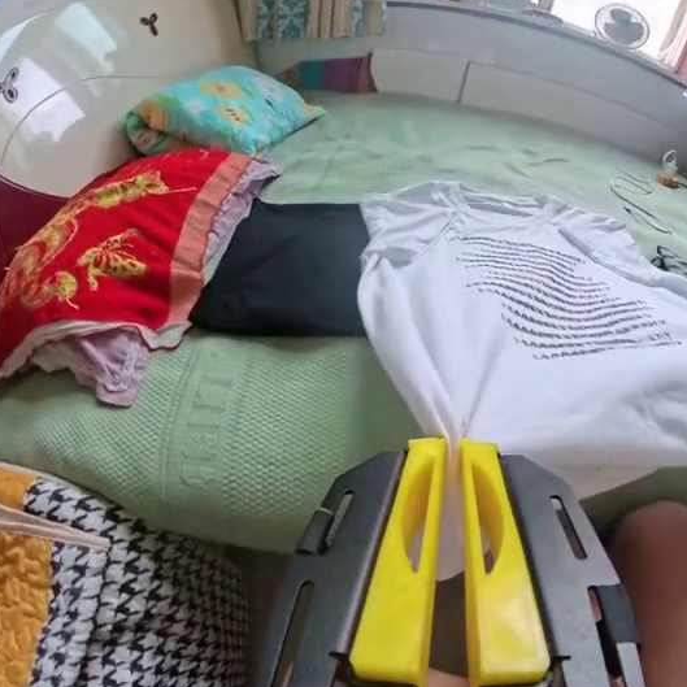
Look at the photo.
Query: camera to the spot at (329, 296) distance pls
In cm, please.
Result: 50.4 cm.
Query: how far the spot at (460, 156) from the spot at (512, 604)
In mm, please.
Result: 1057 mm.
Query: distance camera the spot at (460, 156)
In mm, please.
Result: 914 mm.
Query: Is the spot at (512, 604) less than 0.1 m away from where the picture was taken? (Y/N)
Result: Y.
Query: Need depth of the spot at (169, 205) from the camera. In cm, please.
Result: 60.4 cm.
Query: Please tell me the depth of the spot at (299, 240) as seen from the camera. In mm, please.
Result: 605 mm.
